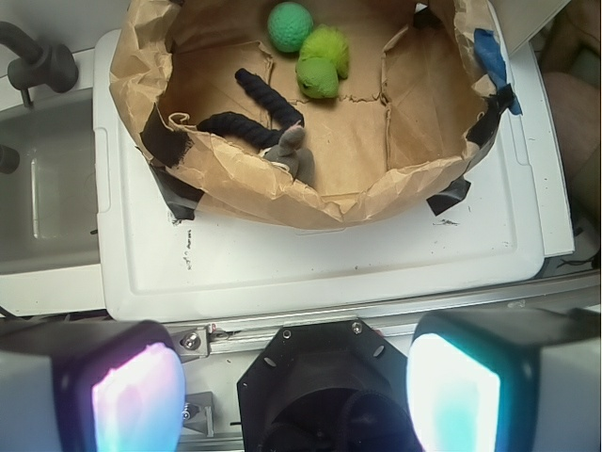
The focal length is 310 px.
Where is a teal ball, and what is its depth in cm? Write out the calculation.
Location: (289, 21)
Endpoints: (268, 27), (312, 27)
Apparent size = 312 - 268 = 44 px
Real size ≈ 3.9 cm
Distance = focal length * real size / apparent size = 310 * 3.9 / 44 = 27.5 cm
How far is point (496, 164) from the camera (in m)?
0.286
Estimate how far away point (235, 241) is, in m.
0.283
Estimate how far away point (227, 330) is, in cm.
27.9
